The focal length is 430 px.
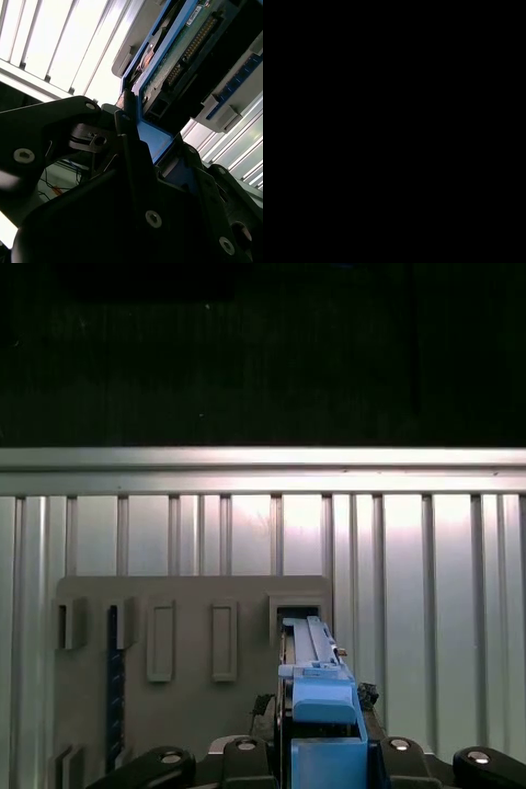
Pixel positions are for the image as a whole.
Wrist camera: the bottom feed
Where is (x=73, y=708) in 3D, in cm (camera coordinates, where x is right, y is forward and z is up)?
(-14.0, 32.5, -13.5)

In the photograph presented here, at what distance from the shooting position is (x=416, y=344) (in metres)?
1.151

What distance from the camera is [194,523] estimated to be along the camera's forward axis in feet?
1.114

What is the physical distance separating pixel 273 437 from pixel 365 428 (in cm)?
24.3

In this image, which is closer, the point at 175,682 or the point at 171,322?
the point at 175,682

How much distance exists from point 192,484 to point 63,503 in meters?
0.100

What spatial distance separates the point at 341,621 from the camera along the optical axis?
13.05 inches

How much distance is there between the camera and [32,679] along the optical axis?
1.094 feet

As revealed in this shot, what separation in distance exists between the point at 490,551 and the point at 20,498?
14.58 inches

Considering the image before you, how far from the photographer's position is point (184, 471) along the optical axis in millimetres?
342

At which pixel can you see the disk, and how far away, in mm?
[314, 696], 122 mm

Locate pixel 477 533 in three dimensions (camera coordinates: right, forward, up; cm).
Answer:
(17.0, 33.5, -0.6)

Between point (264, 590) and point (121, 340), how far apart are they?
1.062m

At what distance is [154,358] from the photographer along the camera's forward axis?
3.793 ft

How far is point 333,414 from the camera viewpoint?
113.4 cm

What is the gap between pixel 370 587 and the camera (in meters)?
0.333

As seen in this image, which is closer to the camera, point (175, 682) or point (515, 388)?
point (175, 682)
